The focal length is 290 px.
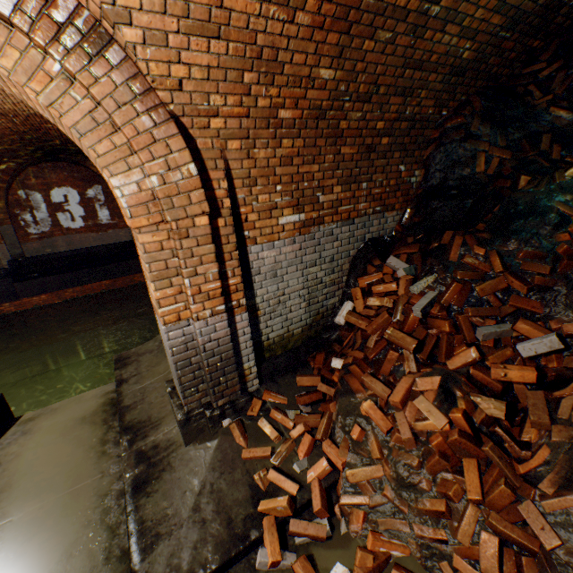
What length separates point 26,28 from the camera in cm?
186

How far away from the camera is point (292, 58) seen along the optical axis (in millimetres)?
2619

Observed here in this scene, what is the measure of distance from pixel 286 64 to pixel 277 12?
1.27ft

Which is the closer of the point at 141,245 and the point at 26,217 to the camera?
the point at 141,245

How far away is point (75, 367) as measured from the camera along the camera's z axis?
1361 centimetres

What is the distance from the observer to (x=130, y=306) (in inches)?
568

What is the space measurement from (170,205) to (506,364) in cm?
334

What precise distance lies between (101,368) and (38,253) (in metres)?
6.31

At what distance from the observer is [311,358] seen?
162 inches

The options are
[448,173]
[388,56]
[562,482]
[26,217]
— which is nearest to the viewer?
[562,482]

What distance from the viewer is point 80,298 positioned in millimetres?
12992

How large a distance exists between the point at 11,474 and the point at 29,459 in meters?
0.19

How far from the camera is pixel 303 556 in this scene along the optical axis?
7.45 ft

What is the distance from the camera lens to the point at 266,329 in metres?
3.78

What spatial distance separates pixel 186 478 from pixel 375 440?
1961mm

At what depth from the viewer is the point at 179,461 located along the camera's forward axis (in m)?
3.15

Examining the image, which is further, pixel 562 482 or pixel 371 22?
pixel 371 22

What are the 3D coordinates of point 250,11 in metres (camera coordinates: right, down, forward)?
(-0.28, -2.11, 2.20)

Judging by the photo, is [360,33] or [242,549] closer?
[242,549]

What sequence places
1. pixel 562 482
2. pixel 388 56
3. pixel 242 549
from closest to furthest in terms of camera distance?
1. pixel 562 482
2. pixel 242 549
3. pixel 388 56

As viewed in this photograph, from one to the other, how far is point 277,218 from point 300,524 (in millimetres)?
3029

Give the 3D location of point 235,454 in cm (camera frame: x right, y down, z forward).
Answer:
(-56, 182, 311)

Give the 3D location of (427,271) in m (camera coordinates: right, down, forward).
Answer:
(1.60, -0.17, 3.25)
